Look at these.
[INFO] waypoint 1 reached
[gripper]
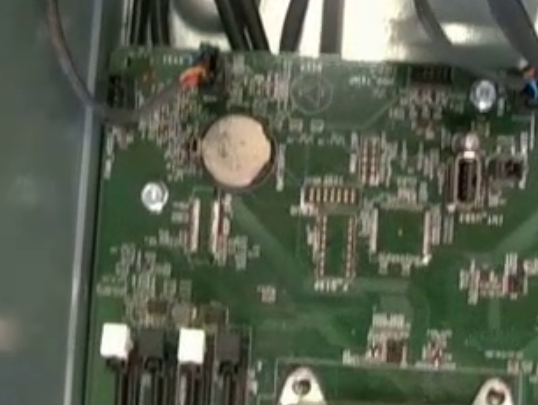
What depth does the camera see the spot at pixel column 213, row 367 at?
The camera is separated from the spot at pixel column 213, row 367 by 19.4cm.
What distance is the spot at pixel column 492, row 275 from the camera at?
Measured from the camera, the spot at pixel column 492, row 275 is 19.7cm away.
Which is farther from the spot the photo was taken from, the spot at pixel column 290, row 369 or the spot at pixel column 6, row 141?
As for the spot at pixel column 290, row 369 and the spot at pixel column 6, row 141, the farther away is the spot at pixel column 290, row 369.
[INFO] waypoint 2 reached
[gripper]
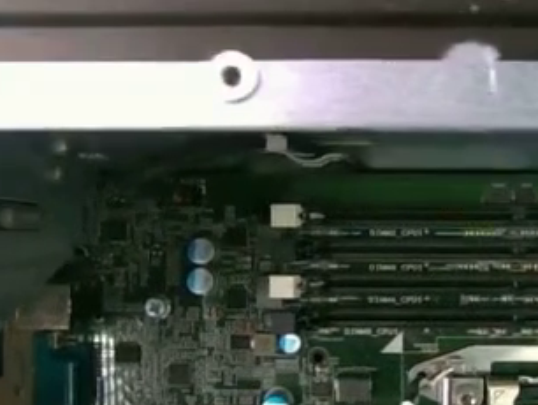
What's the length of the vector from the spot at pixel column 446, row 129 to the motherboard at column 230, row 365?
Between the spot at pixel column 446, row 129 and the motherboard at column 230, row 365, the distance is 16.3cm.
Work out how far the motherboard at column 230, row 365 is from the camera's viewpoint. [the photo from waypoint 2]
The motherboard at column 230, row 365 sits 21.6cm from the camera.
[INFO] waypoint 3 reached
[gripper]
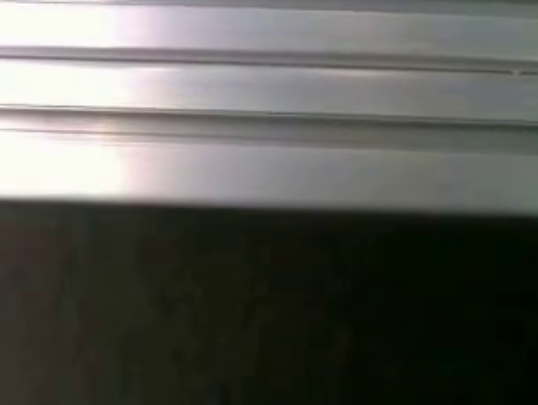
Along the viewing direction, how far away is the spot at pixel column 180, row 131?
The distance between the lens and the spot at pixel column 180, row 131 is 21.3cm.
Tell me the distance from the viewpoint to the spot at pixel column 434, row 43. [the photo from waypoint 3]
The photo places the spot at pixel column 434, row 43 at a depth of 20.6cm.
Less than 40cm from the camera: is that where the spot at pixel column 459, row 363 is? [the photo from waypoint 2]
yep
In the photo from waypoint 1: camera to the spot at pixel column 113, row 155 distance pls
The distance between the camera and the spot at pixel column 113, row 155 comes out to 21.1cm.
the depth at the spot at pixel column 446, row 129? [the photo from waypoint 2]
Measured from the camera, the spot at pixel column 446, row 129 is 6.6cm away.
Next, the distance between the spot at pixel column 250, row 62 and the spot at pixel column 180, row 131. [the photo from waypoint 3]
distance from the spot at pixel column 250, row 62 to the spot at pixel column 180, row 131 is roughly 2.9cm
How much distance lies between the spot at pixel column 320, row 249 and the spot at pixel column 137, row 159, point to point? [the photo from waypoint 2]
From the spot at pixel column 320, row 249 to the spot at pixel column 137, row 159 it is 6.2cm.
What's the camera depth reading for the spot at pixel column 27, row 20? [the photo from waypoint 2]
The distance between the camera and the spot at pixel column 27, row 20 comes out to 7.0cm.
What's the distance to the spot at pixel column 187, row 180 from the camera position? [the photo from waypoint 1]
Looking through the camera, the spot at pixel column 187, row 180 is about 20.8cm away.
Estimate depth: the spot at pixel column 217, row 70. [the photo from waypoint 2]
The camera is separated from the spot at pixel column 217, row 70 by 6.8cm.
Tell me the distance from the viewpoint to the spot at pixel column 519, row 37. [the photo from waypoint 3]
The photo places the spot at pixel column 519, row 37 at a depth of 20.2cm.
